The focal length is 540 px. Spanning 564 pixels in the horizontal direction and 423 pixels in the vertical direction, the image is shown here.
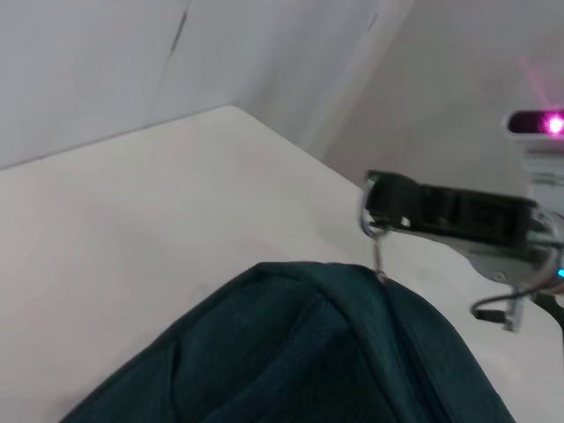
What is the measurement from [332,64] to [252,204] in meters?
0.661

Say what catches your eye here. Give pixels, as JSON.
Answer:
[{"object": "bag", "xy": [290, 360]}, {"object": "ring", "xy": [368, 226]}]

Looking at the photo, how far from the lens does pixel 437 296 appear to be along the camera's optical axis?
0.662 metres

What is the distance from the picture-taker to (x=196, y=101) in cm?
72.9

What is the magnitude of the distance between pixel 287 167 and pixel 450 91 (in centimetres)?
108.8

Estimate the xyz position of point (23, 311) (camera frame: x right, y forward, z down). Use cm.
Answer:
(-17.9, 38.4, 6.9)

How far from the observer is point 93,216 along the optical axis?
0.495 meters

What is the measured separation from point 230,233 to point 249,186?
113 mm

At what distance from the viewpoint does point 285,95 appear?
103.9cm

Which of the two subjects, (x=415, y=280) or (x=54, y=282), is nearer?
(x=54, y=282)

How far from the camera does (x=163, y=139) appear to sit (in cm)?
66.1

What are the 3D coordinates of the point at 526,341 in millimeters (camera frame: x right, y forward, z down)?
(310, 673, 158)

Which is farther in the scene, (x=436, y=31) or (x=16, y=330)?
(x=436, y=31)

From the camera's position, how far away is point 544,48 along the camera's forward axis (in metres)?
1.536

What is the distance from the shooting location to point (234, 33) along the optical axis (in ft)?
2.291

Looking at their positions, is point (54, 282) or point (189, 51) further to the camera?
point (189, 51)

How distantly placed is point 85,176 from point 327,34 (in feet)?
2.119

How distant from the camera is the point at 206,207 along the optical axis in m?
0.589
